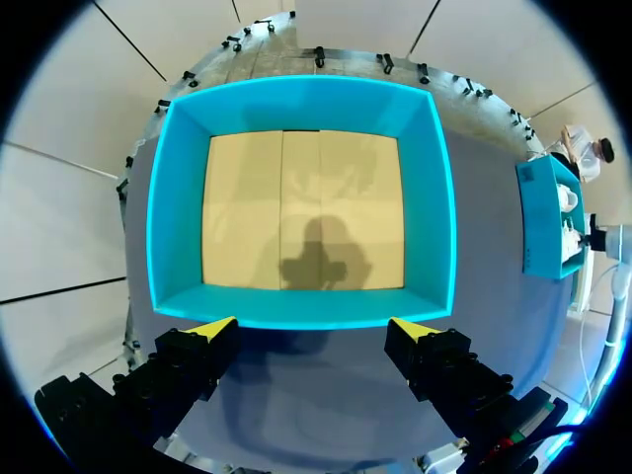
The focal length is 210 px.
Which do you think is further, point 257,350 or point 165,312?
point 257,350

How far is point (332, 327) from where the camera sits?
0.20 m

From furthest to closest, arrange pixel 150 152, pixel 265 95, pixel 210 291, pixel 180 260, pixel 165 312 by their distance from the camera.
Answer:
pixel 150 152 → pixel 210 291 → pixel 180 260 → pixel 265 95 → pixel 165 312

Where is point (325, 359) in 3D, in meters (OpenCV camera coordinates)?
(0.021, 0.218, 0.343)

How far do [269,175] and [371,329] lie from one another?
1.067ft

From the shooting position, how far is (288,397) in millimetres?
342

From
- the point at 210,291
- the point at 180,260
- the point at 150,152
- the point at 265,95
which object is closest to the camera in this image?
the point at 265,95

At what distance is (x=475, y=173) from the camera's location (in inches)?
13.66

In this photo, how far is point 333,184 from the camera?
0.34 metres

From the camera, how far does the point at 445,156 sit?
0.671 ft

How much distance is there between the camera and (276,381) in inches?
13.46

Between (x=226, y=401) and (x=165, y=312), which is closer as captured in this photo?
(x=165, y=312)

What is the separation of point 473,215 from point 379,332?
31.0cm

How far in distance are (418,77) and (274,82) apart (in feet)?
5.43

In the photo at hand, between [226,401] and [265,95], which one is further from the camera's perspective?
[226,401]

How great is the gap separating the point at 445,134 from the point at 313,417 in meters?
0.69

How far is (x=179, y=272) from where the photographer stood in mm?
264

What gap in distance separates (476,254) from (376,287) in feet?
0.80

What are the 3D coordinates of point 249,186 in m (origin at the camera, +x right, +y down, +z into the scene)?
(-0.111, -0.095, 0.337)

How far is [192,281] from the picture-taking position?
30.0cm

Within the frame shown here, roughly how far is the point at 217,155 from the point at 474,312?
62.5cm

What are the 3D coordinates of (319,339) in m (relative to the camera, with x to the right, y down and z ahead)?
(0.009, 0.173, 0.343)

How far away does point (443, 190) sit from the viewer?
21.3cm
